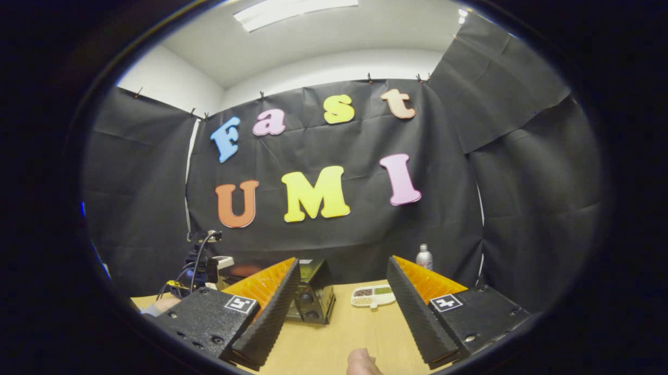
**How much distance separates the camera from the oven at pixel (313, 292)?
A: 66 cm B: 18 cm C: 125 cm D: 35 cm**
D

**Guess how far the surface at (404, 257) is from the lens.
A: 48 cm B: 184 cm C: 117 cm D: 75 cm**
D

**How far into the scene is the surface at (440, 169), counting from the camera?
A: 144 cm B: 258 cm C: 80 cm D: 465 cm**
C

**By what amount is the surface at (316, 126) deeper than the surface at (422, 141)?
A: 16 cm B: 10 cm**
A

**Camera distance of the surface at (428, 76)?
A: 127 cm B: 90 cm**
B

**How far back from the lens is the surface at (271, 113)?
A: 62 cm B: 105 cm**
B

